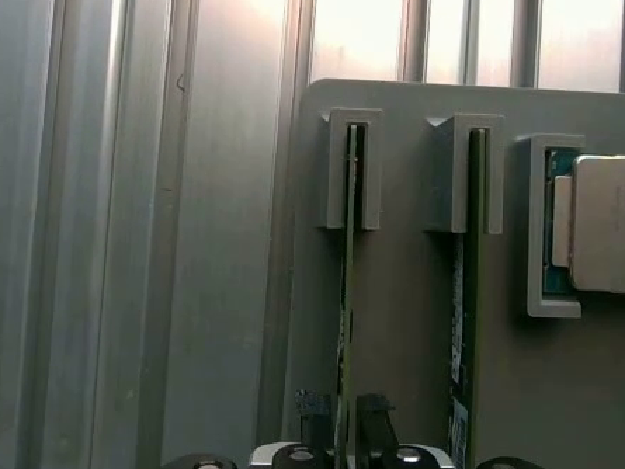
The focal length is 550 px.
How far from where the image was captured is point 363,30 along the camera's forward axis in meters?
0.19

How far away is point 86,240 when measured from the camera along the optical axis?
186mm

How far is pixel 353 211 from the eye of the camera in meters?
0.16

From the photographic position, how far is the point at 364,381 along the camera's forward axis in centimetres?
18.3

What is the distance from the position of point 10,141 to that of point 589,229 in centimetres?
19.1

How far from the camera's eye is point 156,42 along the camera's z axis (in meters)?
0.19

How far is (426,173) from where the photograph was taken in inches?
7.20

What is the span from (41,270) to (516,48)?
0.596 ft

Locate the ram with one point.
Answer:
[349,268]

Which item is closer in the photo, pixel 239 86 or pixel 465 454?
pixel 465 454

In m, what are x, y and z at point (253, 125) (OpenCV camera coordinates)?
(-0.020, -0.037, 0.187)

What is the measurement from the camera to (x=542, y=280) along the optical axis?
0.575 ft

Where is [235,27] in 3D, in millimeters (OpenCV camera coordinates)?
(-27, -71, 186)

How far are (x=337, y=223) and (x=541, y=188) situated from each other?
0.220ft

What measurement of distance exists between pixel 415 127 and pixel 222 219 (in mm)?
72

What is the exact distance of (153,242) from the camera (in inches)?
7.36

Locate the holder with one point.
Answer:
(599, 424)

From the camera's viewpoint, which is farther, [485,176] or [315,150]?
[315,150]

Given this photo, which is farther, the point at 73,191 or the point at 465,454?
the point at 73,191
